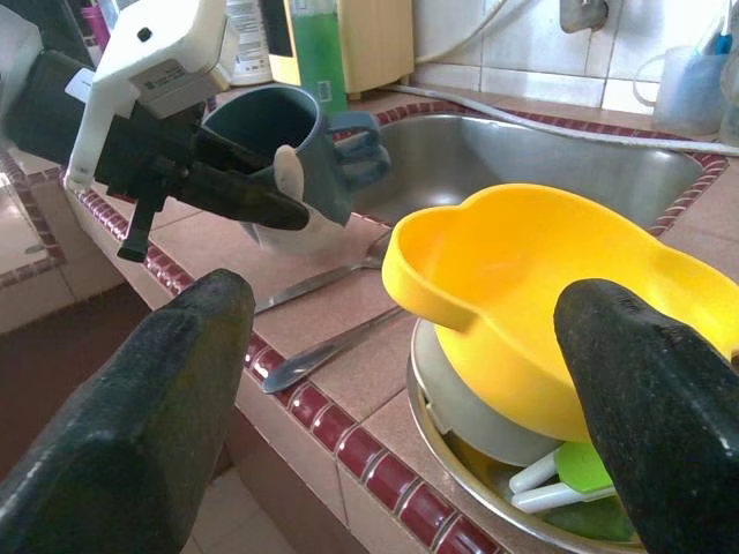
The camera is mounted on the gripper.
Depth-wise, of the surface at (213, 182) and the surface at (402, 37), the nearer is the surface at (213, 182).
The surface at (596, 154) lies at roughly 0.547 m from the camera.
Of the two, the surface at (435, 53) and the surface at (172, 162), the one nearest the camera is the surface at (172, 162).
In camera coordinates, the surface at (465, 266) has a depth of 0.202 m.
The actual distance between the surface at (596, 154) and the surface at (465, 126) is close to 0.192 m.
The camera's distance to the surface at (465, 126) comes out to 0.670 m.
